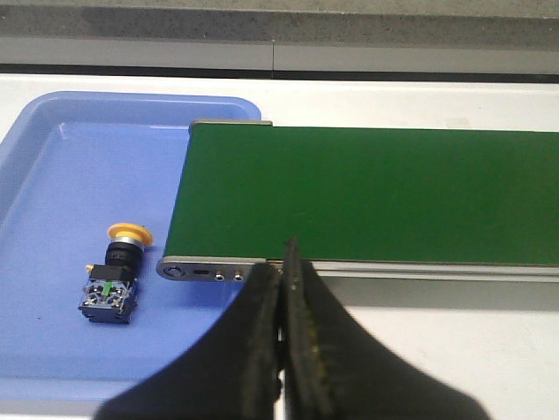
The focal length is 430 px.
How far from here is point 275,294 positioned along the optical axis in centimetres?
10.0

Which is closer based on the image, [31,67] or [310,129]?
[310,129]

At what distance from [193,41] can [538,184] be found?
0.407m

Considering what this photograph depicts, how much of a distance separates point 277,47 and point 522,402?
44.2 cm

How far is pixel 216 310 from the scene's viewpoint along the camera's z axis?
36.3 centimetres

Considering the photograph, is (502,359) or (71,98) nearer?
(502,359)

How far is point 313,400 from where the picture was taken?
0.213 ft

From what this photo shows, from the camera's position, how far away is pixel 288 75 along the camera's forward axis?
572 millimetres

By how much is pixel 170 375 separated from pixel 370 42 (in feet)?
1.748

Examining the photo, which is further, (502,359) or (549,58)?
(549,58)

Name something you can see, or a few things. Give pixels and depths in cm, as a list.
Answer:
- blue tray [50, 174]: 45.0 cm

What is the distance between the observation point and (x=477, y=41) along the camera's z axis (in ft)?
1.733

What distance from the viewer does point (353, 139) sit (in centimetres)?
40.3

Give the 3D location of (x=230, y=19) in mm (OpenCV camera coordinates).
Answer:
(-57, -224, 505)

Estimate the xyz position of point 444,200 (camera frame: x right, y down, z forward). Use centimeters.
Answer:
(13.6, -0.8, 35.8)

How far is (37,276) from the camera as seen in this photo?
1.239 ft

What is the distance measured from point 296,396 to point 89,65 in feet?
1.922

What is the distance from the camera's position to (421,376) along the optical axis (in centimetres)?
6.7
